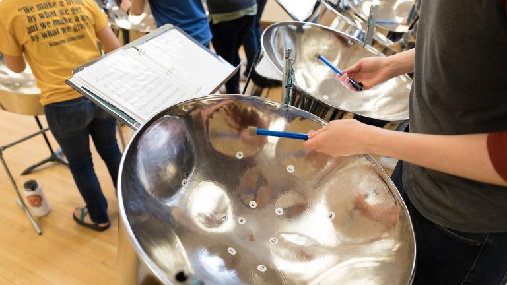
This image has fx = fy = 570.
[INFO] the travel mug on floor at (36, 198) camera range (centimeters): 253.9
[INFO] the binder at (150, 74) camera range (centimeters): 173.7
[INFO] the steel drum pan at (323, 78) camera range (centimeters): 216.0
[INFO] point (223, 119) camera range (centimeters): 160.5
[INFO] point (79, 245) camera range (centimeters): 248.2
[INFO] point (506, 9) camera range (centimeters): 116.7
